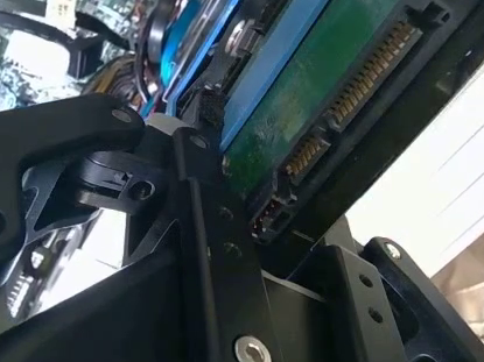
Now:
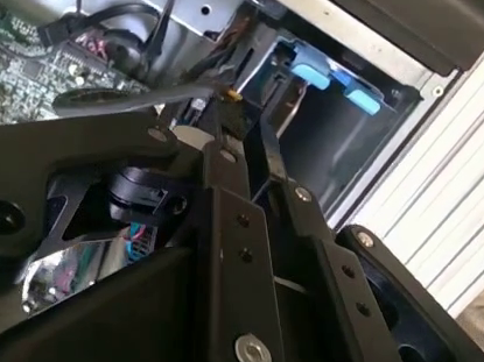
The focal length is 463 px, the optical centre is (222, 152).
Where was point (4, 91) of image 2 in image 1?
out of view
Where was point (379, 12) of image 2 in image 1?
out of view
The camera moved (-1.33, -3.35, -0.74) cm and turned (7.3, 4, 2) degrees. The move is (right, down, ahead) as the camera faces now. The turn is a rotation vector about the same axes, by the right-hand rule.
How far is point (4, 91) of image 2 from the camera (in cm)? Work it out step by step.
In image 1: out of view, so can't triangulate
Estimated depth ≈ 33.2 cm
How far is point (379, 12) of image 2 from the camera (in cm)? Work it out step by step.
In image 1: out of view, so can't triangulate
Estimated depth ≈ 18.2 cm
